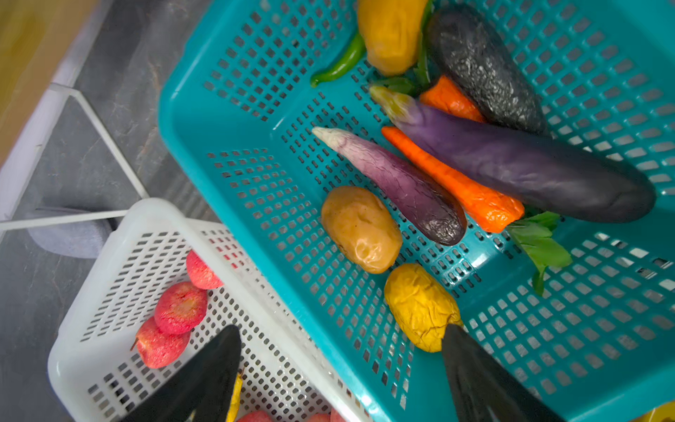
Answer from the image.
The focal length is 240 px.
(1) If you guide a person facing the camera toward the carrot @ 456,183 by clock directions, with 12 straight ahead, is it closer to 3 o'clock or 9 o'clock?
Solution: 9 o'clock
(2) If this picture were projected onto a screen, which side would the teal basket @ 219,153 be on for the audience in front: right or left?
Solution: left
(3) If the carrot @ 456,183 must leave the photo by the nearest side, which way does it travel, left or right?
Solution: right
